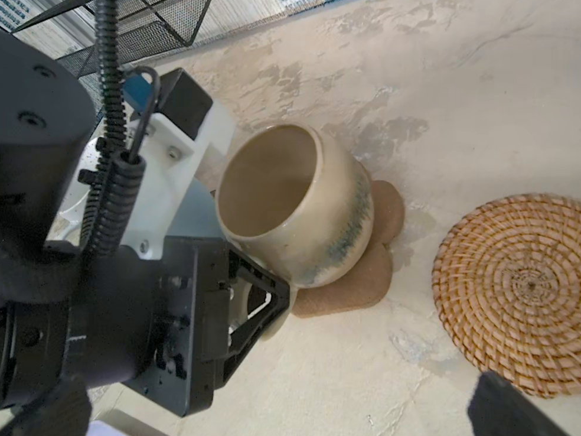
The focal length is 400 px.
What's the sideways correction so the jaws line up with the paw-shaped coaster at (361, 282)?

Around 0.061 metres to the right.

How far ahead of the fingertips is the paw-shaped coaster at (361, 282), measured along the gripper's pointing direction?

0.157 metres ahead.

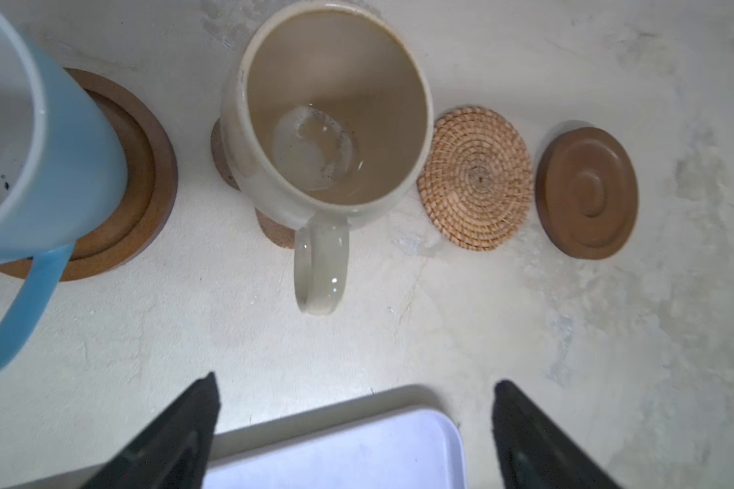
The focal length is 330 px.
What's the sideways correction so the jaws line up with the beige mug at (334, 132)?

Around 0.011 metres to the left.

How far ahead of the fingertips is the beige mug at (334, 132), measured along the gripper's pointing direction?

0.165 metres ahead.

